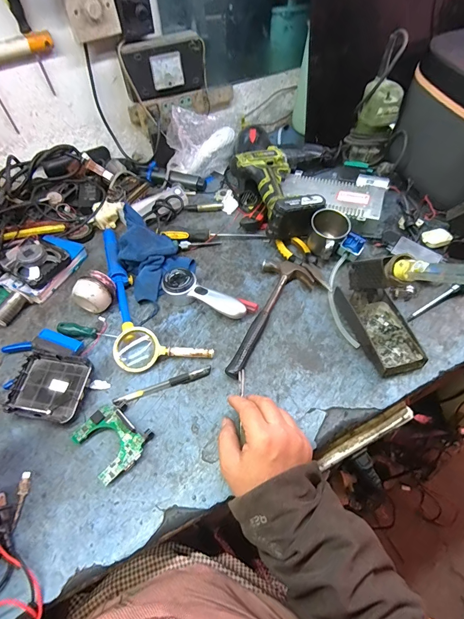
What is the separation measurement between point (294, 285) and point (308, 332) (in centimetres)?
10.7

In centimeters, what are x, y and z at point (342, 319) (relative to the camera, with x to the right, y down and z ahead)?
(18.1, 1.8, 55.9)

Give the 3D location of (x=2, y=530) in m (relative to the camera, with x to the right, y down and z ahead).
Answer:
(-0.260, 0.250, 0.368)

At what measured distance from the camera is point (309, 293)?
60.6 centimetres

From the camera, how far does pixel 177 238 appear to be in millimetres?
692

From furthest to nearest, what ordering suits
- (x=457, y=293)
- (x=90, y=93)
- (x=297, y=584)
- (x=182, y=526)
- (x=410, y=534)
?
(x=410, y=534), (x=90, y=93), (x=457, y=293), (x=182, y=526), (x=297, y=584)

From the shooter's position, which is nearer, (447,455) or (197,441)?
(197,441)

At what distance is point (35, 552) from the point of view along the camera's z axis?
0.368m

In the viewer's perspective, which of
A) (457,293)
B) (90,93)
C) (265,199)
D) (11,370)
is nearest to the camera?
(11,370)

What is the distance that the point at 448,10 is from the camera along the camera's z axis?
96.0cm

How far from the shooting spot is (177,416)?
18.35 inches

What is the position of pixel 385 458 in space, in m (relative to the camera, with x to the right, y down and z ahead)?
(0.514, 0.500, 1.121)

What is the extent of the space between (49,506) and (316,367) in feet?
1.300

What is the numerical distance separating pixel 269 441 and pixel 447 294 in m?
0.412

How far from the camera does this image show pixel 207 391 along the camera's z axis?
1.605ft

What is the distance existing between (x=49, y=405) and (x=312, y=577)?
1.300ft

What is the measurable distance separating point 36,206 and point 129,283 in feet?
1.080

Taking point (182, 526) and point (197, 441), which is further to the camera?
point (197, 441)

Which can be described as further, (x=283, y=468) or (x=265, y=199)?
(x=265, y=199)

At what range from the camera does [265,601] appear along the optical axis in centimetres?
36.9

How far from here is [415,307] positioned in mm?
568

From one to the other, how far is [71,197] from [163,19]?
42.7 cm

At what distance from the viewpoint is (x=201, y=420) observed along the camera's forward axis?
461 millimetres
